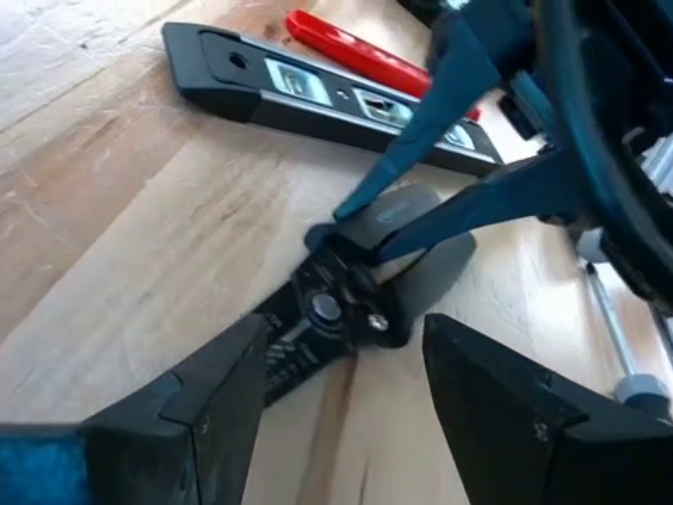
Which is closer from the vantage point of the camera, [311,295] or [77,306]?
[77,306]

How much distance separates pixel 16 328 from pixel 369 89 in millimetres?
197

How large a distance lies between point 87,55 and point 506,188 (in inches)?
6.06

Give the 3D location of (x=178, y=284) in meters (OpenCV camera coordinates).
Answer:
(-0.045, 0.009, 0.127)

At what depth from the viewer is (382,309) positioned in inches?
6.33

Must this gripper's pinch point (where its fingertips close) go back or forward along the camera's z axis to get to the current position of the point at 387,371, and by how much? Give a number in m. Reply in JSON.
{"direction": "forward", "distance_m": 0.047}

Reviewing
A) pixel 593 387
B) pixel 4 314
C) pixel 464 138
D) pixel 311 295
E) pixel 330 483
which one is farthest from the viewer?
pixel 464 138

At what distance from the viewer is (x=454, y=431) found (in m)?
0.090

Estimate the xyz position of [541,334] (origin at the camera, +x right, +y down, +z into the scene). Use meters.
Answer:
(0.103, 0.041, 0.233)

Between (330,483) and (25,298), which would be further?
(330,483)

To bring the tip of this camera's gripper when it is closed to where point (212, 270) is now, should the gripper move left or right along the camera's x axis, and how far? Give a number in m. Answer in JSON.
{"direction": "left", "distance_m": 0.042}

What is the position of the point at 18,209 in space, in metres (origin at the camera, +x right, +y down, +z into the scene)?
(-0.082, -0.011, 0.111)

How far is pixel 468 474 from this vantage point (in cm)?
8.5

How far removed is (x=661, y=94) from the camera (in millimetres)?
106

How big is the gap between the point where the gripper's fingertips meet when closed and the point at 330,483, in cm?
4.4

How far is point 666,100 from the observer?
10.7cm

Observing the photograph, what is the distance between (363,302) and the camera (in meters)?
0.156

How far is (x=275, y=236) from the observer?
0.528 ft

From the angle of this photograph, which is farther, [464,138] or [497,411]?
[464,138]

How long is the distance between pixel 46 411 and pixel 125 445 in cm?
6.9

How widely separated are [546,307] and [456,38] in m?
0.160

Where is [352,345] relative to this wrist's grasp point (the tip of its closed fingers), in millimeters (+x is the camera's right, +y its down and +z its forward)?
(1, 10, 39)

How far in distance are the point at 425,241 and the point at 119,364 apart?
10.9 centimetres

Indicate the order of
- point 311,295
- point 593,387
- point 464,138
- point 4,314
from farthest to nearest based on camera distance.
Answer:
point 464,138 > point 593,387 > point 311,295 > point 4,314

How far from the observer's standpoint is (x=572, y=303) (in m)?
0.275

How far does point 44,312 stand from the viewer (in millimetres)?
102
